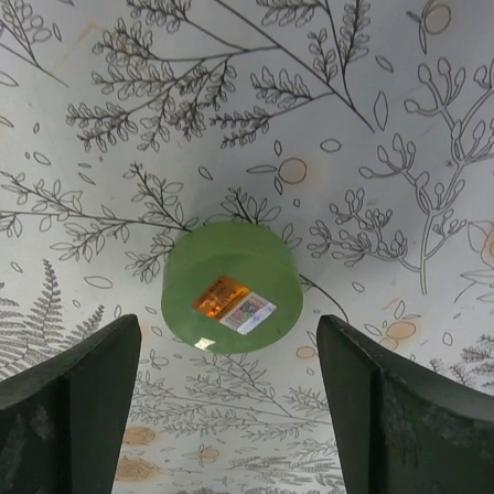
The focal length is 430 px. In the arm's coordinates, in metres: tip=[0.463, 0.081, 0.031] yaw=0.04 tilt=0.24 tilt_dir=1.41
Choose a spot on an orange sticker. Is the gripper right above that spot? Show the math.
Orange sticker: pixel (224, 294)
Going straight down, the gripper lands at: (224, 318)
Gap right in the picture ≈ -0.001 m
Gap up in the picture ≈ 0.012 m
Picture right, in the arm's axes = (cos(yaw), sin(yaw)) = (cos(0.04), sin(0.04)) = (0.999, 0.040)
Picture up, in the arm's axes = (-sin(yaw), cos(yaw)) = (-0.040, 0.999)
Move = gap right × picture right + gap up × picture up = -0.001 × (0.999, 0.040) + 0.012 × (-0.040, 0.999) = (-0.001, 0.012) m
Goal = tip + move = (0.463, 0.081) + (-0.001, 0.012) = (0.462, 0.093) m
Distance to move = √((-0.001)² + 0.012²) = 0.012 m
Lined up (within 0.02 m)? 0.012 < 0.02, so yes
